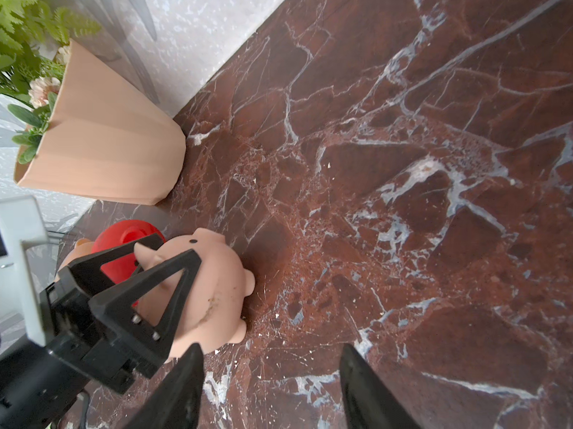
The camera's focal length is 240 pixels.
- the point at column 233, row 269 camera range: 228 mm
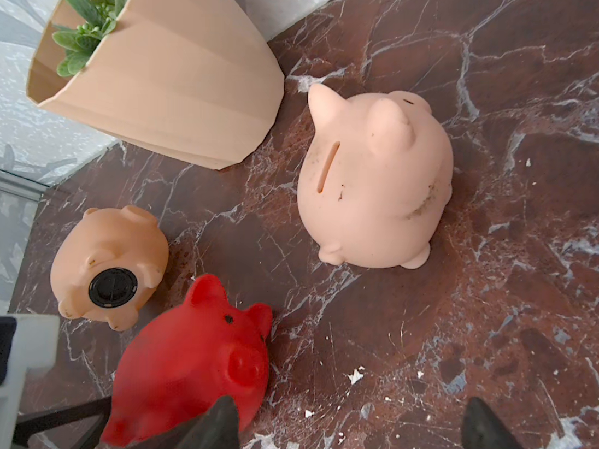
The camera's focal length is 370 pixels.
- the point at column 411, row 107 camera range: 219 mm
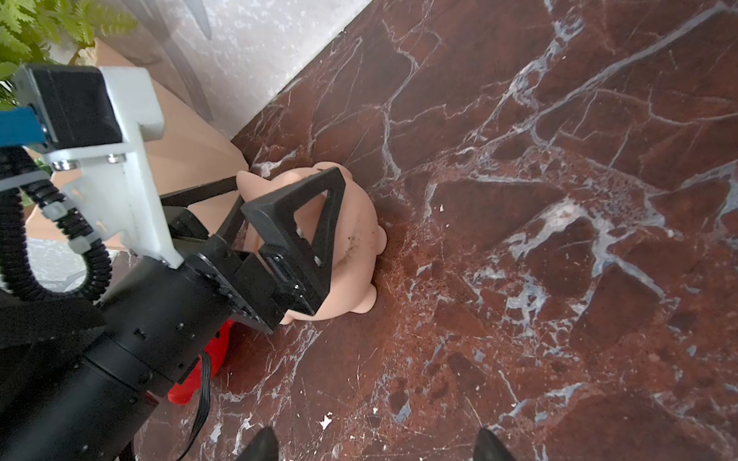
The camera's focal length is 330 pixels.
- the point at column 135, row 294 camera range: 168 mm
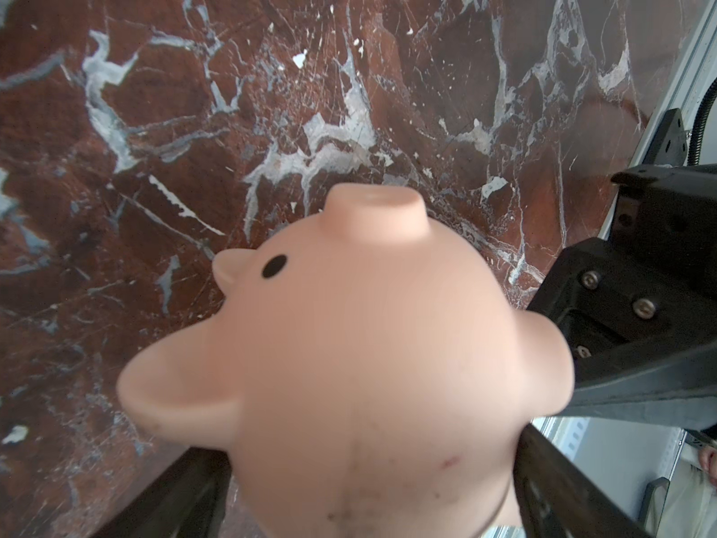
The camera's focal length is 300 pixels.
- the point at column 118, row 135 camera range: 112 mm
